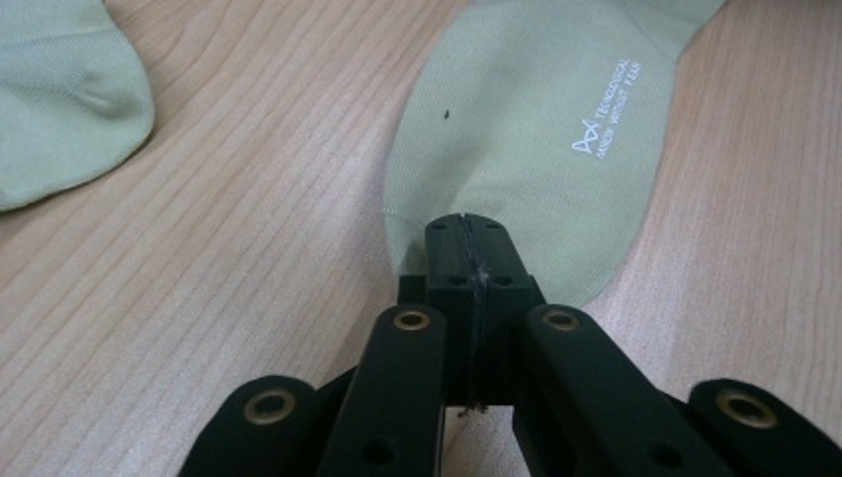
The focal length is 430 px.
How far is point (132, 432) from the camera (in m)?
0.10
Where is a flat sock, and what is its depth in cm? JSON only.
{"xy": [517, 140], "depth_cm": 11.7}
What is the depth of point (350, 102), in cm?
13.7
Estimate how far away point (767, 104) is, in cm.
14.5
